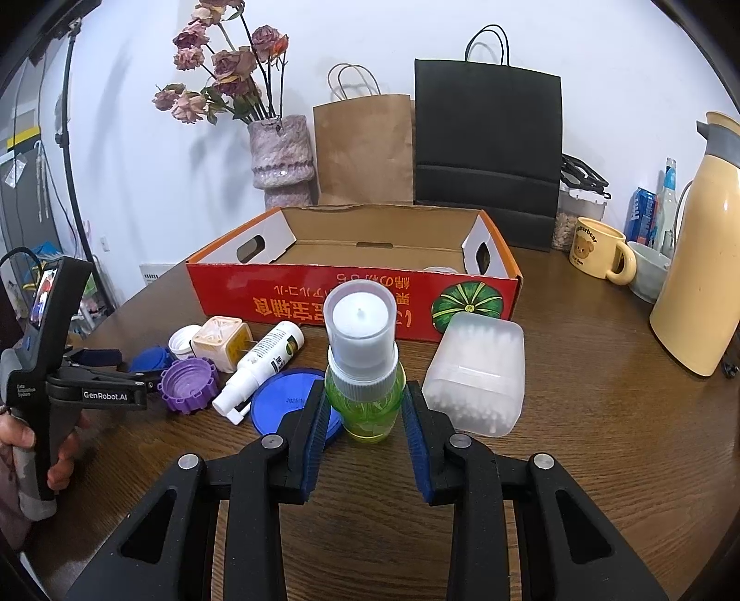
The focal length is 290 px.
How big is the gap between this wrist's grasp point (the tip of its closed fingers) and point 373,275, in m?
0.11

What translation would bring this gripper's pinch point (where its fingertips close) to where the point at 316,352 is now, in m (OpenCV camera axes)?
(-0.044, -0.002, 0.113)

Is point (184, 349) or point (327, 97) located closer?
point (184, 349)

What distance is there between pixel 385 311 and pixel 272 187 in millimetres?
530

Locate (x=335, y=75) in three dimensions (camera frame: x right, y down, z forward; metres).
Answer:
(-0.064, -0.498, 0.438)

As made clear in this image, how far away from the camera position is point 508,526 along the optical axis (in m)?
0.11

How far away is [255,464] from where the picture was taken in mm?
62

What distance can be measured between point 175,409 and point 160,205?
0.93 meters

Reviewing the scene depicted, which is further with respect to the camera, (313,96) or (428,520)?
(313,96)

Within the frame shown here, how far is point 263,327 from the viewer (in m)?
0.27

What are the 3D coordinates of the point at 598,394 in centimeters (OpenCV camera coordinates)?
(19.6, 6.9, 17.3)

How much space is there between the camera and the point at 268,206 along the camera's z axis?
0.55 meters

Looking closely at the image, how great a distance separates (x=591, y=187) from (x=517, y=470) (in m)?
0.52

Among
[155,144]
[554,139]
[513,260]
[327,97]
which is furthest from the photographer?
[155,144]

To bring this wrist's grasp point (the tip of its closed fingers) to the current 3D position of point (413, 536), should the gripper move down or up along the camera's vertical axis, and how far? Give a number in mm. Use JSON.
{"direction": "down", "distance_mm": 82}

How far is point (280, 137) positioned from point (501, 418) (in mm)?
551

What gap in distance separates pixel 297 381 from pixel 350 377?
11.8cm

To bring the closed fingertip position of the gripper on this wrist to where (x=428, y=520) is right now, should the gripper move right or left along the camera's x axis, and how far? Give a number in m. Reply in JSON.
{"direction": "right", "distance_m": 0.033}

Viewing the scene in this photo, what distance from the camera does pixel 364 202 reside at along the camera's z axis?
1.706 ft

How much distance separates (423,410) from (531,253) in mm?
437

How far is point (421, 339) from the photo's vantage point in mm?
246

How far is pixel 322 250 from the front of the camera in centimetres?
43.8

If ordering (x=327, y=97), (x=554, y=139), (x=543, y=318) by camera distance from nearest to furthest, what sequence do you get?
(x=543, y=318)
(x=554, y=139)
(x=327, y=97)

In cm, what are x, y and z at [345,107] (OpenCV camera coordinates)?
(-4.0, -39.8, 44.2)

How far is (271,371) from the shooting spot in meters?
0.20

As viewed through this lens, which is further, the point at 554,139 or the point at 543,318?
the point at 554,139

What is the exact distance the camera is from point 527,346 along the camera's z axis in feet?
0.76
